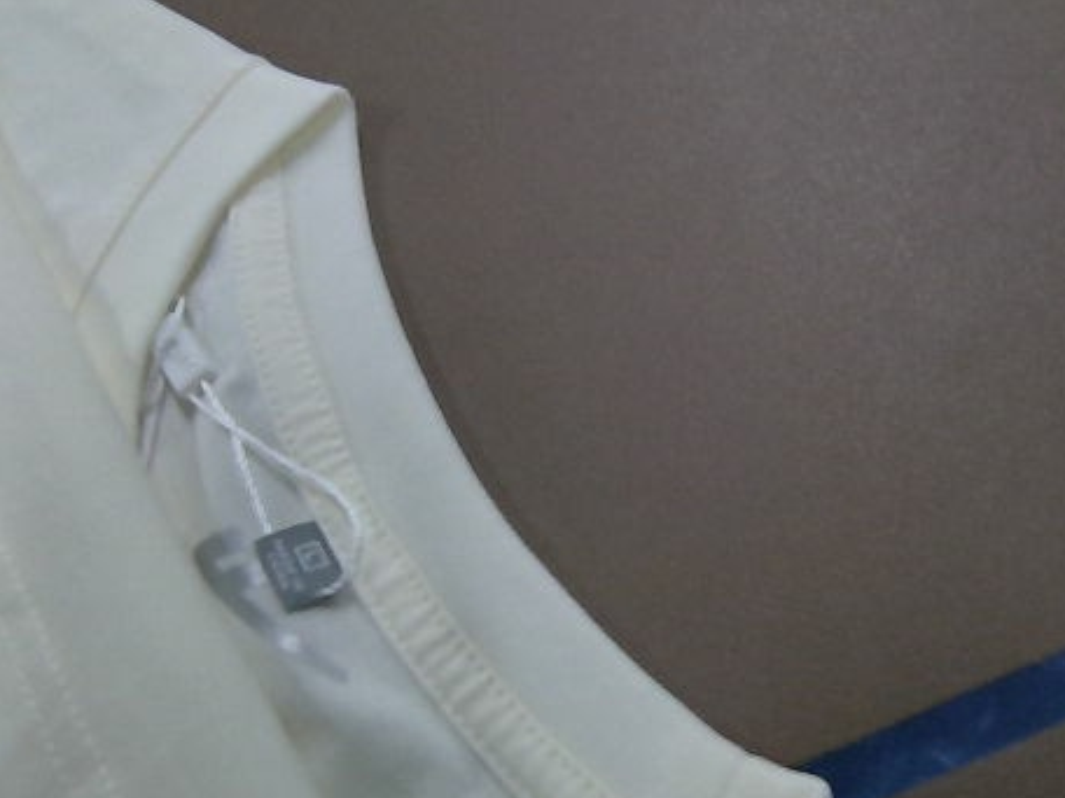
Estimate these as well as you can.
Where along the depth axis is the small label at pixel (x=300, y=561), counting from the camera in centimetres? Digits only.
19.6
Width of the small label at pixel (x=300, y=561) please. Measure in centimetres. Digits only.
1.3
